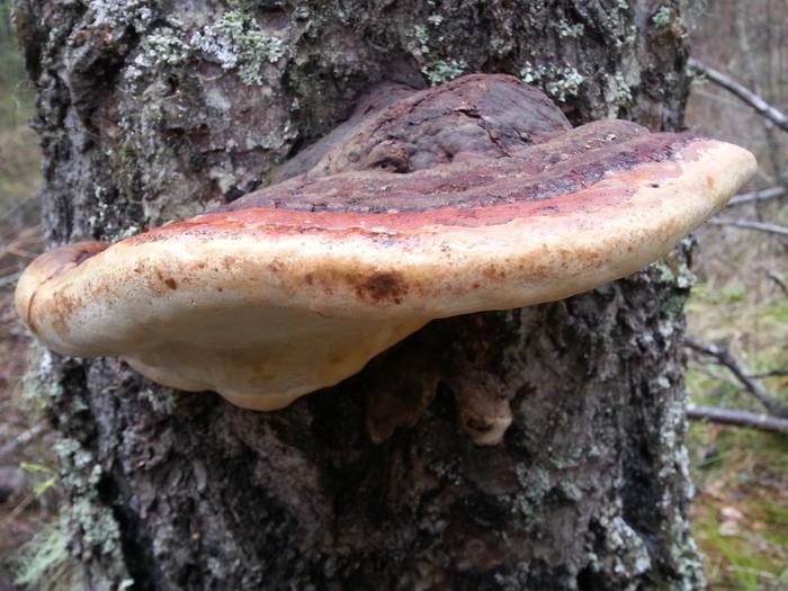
Prompt: Quick one: depth of the surface at <89, 215>?
Response: 19 inches.

Prompt: What's the depth to the fungus cap?
Response: 12 inches.

Prompt: In the actual world, the fungus cap at <376, 251> is how far from the pale green lichen patch at <239, 45>?
Response: 8 inches.

Prompt: What depth does the camera see the pale green lichen patch at <239, 45> at?
Response: 18 inches.

Prompt: Can you estimate how far the surface at <140, 33> is from the surface at <179, 253>?
Response: 7 inches.

Prompt: Depth reading at the surface at <262, 140>?
Response: 18 inches.

